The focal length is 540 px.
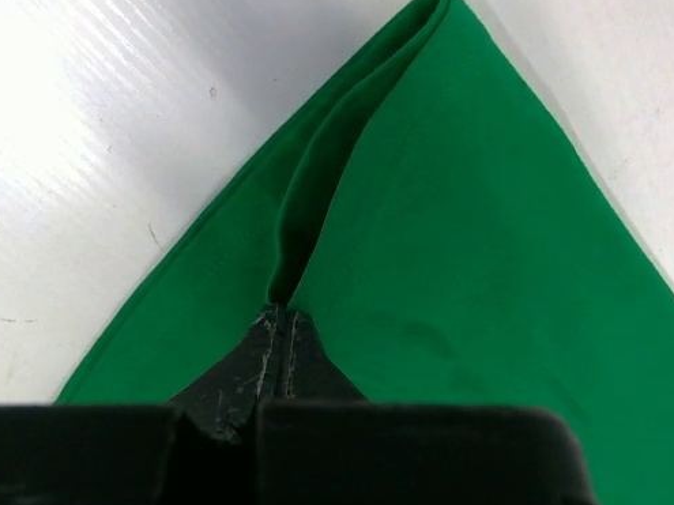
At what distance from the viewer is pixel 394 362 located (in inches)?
8.89

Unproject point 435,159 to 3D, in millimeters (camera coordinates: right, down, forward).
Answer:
(34, -32, 187)

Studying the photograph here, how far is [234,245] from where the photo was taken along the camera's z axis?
0.19 metres

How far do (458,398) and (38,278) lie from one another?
0.18 meters

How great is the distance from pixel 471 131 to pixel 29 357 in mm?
191

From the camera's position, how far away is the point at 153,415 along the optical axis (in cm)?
3.5

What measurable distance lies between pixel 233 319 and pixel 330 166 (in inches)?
2.78

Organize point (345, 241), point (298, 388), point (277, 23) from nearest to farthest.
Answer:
point (298, 388) → point (277, 23) → point (345, 241)

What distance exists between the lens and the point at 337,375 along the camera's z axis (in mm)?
95

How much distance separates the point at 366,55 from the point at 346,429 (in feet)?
0.50

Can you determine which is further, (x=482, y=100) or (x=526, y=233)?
(x=526, y=233)

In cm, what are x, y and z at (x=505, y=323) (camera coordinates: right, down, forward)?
(7.0, 2.9, 22.4)

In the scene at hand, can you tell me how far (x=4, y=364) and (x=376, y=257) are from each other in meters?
0.16

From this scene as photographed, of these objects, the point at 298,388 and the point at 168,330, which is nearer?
the point at 298,388

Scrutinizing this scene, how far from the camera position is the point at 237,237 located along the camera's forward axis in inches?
7.55

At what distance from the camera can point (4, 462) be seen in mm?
31

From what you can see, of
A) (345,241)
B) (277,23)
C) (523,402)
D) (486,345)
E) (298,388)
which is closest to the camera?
(298,388)

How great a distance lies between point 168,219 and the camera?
189 millimetres

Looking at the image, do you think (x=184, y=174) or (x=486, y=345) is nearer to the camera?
(x=184, y=174)

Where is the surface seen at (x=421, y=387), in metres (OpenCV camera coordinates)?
(0.036, 0.059, 0.234)

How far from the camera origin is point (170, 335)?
208 millimetres

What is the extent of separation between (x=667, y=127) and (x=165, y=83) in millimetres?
179

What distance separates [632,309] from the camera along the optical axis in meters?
0.23
